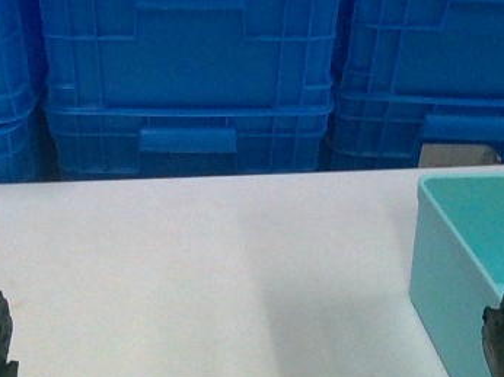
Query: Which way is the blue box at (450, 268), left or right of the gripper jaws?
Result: Right
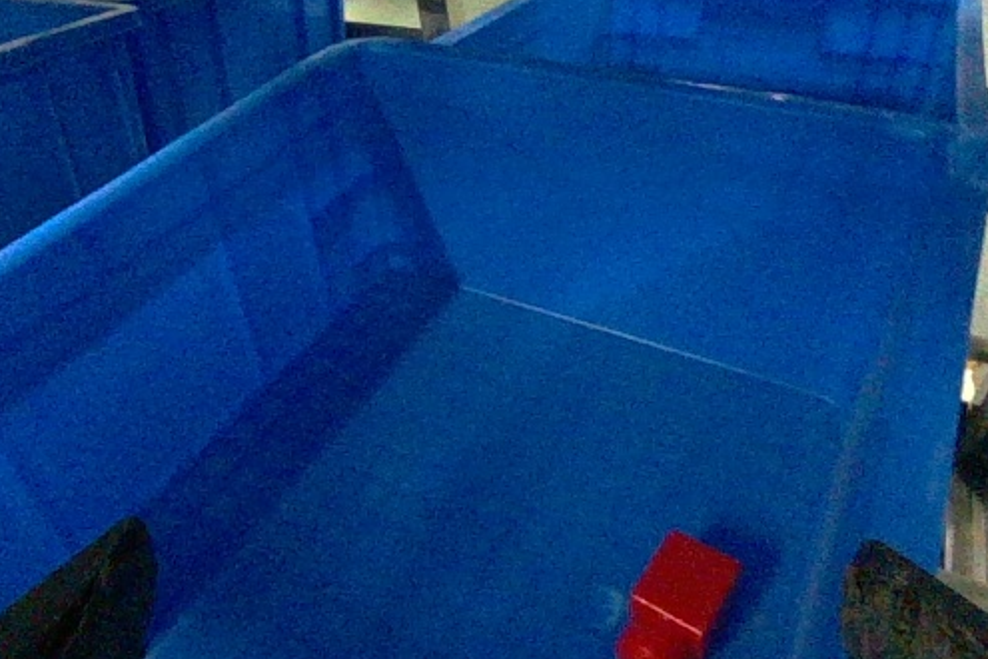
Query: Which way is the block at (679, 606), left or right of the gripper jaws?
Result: Right
